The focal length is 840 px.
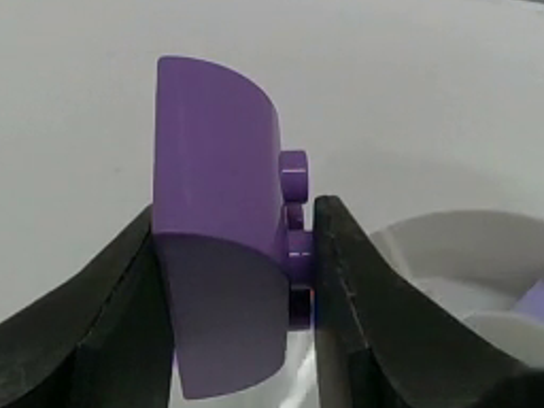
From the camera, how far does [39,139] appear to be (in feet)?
1.388

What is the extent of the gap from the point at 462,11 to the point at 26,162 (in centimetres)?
23.6

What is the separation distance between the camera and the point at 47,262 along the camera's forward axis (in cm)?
39.6

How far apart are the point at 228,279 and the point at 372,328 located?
1.60 inches

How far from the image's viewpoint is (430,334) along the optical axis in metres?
0.087

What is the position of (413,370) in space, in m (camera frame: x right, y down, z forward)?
(0.013, 0.015, 0.077)

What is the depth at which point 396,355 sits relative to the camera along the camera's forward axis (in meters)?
0.082

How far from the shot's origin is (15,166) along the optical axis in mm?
418

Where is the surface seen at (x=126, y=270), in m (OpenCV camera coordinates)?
(-0.019, 0.008, 0.109)

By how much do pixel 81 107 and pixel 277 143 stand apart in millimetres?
315

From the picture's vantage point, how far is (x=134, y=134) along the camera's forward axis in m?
0.419

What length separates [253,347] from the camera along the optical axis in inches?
5.64

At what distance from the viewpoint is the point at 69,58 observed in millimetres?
441

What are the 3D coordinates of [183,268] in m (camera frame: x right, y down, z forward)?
(-0.013, 0.009, 0.124)

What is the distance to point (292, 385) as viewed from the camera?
285 millimetres

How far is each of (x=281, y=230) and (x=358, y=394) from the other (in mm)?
57

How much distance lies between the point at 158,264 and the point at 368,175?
28.7 centimetres
